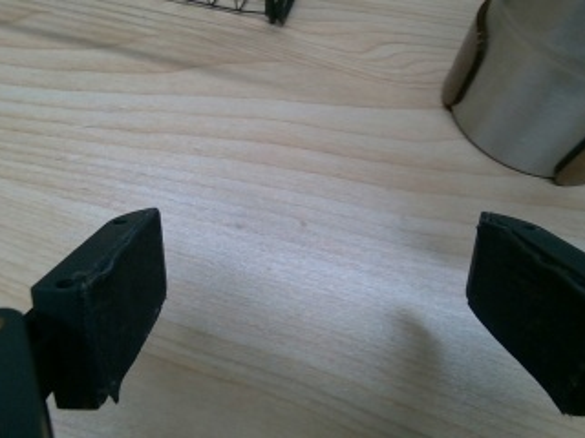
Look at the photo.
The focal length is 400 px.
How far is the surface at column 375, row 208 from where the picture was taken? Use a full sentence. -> Looking through the camera, the surface at column 375, row 208 is about 13.2 centimeters away.
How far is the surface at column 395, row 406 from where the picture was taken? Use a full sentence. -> Looking through the camera, the surface at column 395, row 406 is about 10.4 centimeters away.
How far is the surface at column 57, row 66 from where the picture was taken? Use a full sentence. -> Looking through the camera, the surface at column 57, row 66 is about 15.8 centimeters away.
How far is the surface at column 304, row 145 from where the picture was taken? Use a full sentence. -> Looking through the camera, the surface at column 304, row 145 is about 14.4 centimeters away.
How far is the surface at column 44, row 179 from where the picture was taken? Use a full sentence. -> Looking through the camera, the surface at column 44, row 179 is about 13.2 centimeters away.
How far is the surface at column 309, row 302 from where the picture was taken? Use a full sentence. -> Looking through the camera, the surface at column 309, row 302 is about 11.6 centimeters away.
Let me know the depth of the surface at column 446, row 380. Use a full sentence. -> The depth of the surface at column 446, row 380 is 10.7 centimeters.
